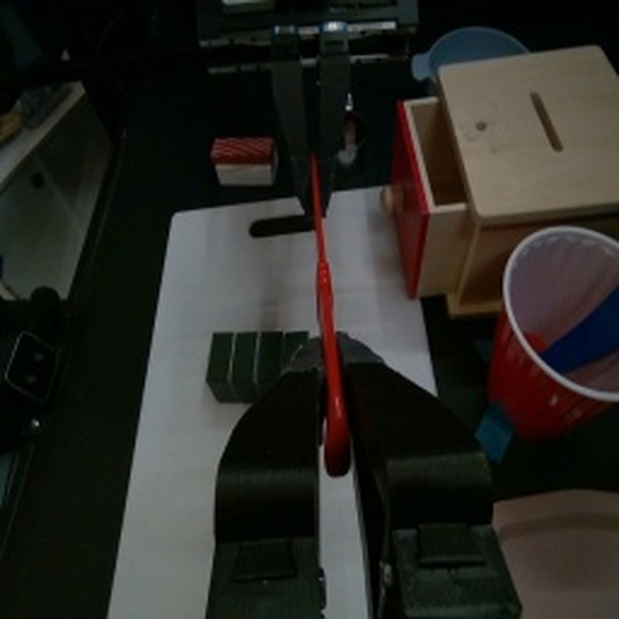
Input: Please report the distance between the lens and pixel (129, 296). (in meters) Answer in JSON.
Output: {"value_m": 0.385}
Input: Which is the closer of the two, pixel (421, 240) or pixel (484, 508)? Answer in JSON.
Output: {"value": "pixel (484, 508)"}
Input: How long would a straight line from pixel (286, 465) to pixel (458, 576) be? (in meters) Answer in JSON.
Output: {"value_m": 0.034}
Input: need distance pixel (484, 508) to pixel (129, 296)
(in meters) Answer in JSON.
Output: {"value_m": 0.385}
Input: Estimate depth: pixel (56, 361). (in meters) Answer in JSON.
Output: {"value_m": 0.351}
Input: Taking 0.7 m as the threshold, is pixel (593, 64) beyond it from the camera? Answer in JSON.
Output: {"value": false}
Input: I'd like the distance from the camera to pixel (286, 465). (in meters) Answer in JSON.
Output: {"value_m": 0.074}
